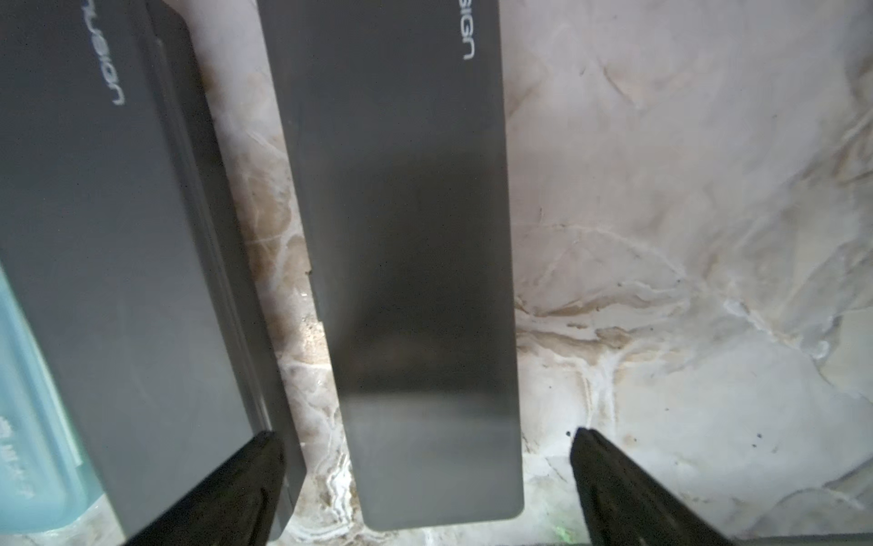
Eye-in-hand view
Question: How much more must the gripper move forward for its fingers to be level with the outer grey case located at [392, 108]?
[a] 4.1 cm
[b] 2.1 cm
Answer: a

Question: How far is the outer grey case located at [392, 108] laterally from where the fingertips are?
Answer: Left: 1.2 cm

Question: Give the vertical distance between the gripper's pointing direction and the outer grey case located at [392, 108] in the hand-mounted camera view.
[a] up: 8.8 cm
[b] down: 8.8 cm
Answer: a

